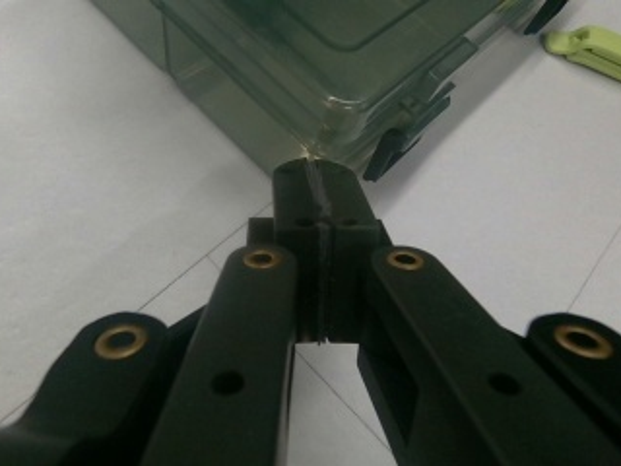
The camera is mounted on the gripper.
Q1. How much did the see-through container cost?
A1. I can't tell from the photo what the container cost.

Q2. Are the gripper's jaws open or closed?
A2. The gripper's jaws are closed together.

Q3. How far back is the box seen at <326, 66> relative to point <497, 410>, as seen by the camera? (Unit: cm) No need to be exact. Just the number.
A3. 5

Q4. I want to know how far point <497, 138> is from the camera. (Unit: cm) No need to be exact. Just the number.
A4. 17

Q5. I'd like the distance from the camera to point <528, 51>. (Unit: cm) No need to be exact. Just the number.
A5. 20

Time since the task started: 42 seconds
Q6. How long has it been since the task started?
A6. 42 seconds.

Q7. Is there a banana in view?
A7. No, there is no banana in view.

